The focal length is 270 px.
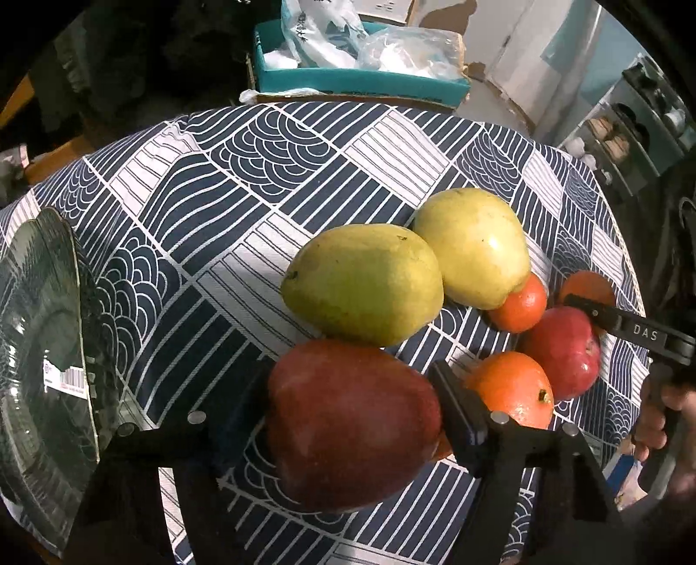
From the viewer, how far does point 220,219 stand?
14.5 cm

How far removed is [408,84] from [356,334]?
0.398 m

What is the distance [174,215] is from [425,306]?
0.148 metres

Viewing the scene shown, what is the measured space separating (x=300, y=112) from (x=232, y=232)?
11.9 cm

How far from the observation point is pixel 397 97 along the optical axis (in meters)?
0.325

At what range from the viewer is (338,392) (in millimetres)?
78

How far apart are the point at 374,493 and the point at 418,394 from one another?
38 mm

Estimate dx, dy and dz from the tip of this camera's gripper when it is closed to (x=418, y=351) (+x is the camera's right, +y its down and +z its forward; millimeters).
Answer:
(46, 2, 30)

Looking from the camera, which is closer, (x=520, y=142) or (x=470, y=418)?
(x=470, y=418)

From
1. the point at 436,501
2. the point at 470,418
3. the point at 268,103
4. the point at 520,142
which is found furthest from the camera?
the point at 520,142

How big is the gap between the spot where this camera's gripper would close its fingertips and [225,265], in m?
0.083

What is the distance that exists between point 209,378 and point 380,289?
0.303 ft

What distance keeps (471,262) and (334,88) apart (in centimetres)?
32.6

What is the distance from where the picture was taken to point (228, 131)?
163 millimetres

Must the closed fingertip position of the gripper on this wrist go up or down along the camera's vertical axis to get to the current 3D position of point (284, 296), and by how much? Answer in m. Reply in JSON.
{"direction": "up", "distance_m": 0.034}

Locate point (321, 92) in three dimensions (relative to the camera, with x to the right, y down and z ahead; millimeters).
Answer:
(-35, -280, 294)

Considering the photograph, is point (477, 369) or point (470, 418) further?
point (477, 369)

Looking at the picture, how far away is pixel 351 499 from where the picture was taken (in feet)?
0.220

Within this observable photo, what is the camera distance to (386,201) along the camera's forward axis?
0.614 ft

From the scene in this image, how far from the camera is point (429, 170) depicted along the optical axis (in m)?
0.204

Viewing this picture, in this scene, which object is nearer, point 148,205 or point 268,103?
point 148,205

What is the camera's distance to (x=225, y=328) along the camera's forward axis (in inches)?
4.92

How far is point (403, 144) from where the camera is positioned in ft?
0.649

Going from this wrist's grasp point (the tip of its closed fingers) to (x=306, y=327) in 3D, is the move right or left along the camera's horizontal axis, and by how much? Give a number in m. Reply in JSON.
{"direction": "left", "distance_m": 0.022}

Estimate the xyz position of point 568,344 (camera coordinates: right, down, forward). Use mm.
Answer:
(150, 35, 131)

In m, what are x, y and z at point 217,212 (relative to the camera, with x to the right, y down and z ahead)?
(-0.079, -0.050, 0.145)

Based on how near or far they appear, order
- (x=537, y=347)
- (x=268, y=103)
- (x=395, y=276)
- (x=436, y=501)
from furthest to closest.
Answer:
(x=268, y=103)
(x=537, y=347)
(x=436, y=501)
(x=395, y=276)
